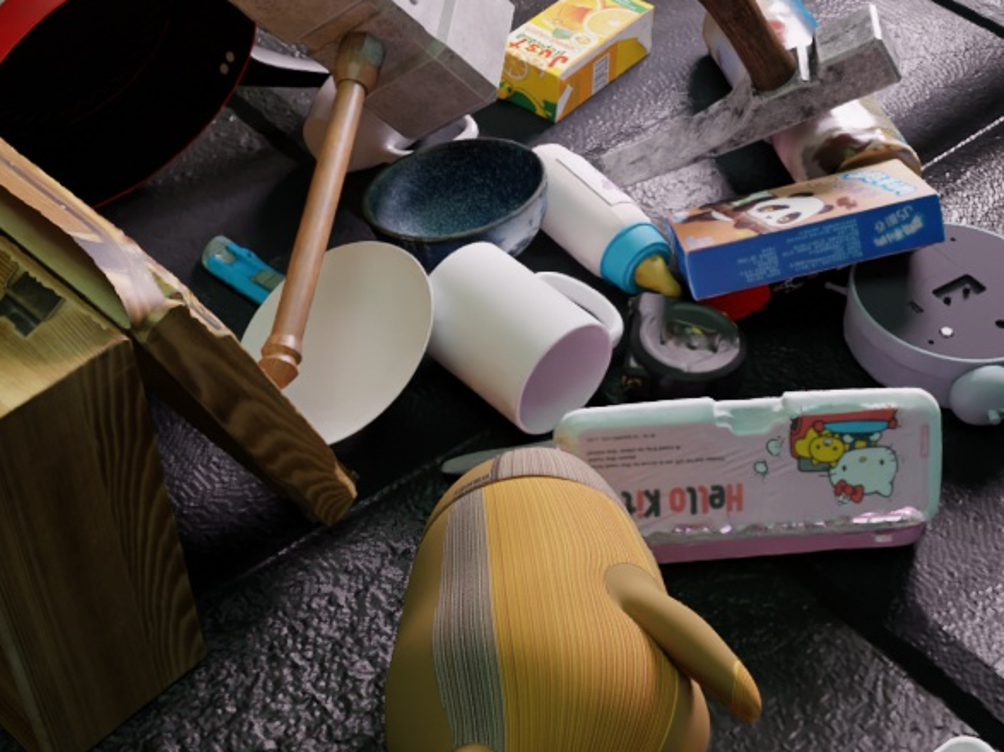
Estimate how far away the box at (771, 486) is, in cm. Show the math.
Endpoints: (554, 442), (940, 413)
Real size ~ 20.0 cm
Apparent size = sqrt((940 - 554)**2 + (442 - 413)**2) = 387 px
Focal length ~ 1570 px
Distance = focal length * real size / apparent size = 1570 * 20.0 / 387 = 81.1 cm
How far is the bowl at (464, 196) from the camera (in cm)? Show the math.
Endpoints: (362, 203), (544, 203)
Real size ~ 11.2 cm
Apparent size = 544 - 362 = 182 px
Distance = focal length * real size / apparent size = 1570 * 11.2 / 182 = 96.6 cm
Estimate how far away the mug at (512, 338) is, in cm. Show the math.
Endpoints: (438, 263), (596, 392)
Real size ~ 11.7 cm
Apparent size = sqrt((596 - 438)**2 + (392 - 263)**2) = 204 px
Distance = focal length * real size / apparent size = 1570 * 11.7 / 204 = 90.0 cm
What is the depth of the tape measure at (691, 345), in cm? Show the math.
Endpoints: (623, 347), (746, 347)
Real size ~ 7.1 cm
Apparent size = 746 - 623 = 123 px
Distance = focal length * real size / apparent size = 1570 * 7.1 / 123 = 90.6 cm
